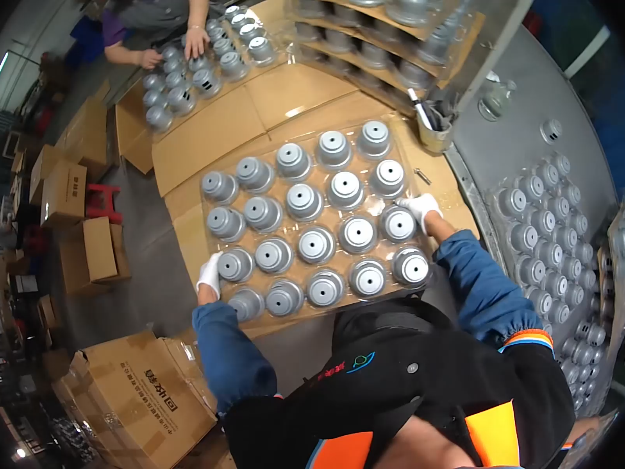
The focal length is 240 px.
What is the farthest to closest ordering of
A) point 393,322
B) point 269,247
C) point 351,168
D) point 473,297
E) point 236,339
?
1. point 351,168
2. point 269,247
3. point 393,322
4. point 236,339
5. point 473,297

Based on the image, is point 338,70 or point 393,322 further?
point 338,70

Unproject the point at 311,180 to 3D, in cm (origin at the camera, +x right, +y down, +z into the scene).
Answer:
(-0.2, -13.5, 59.4)

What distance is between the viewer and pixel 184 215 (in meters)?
0.64

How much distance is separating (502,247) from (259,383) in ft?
2.19

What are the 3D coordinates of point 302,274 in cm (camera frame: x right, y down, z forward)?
(-2.4, 10.1, 59.9)

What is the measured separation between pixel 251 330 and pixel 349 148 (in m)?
0.54

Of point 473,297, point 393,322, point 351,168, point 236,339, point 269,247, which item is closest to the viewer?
point 473,297

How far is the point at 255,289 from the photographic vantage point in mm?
603

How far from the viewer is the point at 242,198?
632 mm

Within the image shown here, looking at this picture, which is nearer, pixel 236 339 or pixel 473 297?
pixel 473 297

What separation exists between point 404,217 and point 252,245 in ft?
1.24

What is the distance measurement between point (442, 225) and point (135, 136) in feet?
5.63

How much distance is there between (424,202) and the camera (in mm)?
478

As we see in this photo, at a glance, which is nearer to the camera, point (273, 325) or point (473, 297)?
point (473, 297)

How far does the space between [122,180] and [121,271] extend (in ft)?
2.65

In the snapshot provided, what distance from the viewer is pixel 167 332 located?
1.40m

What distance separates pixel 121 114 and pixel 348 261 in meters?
1.76

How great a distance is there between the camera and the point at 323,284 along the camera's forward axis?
0.51m

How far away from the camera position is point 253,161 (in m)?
0.54

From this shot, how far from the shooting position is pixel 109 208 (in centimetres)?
149.7

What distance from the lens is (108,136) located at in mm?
1491

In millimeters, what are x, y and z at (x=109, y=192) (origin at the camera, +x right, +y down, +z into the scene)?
(-1718, -354, 1481)
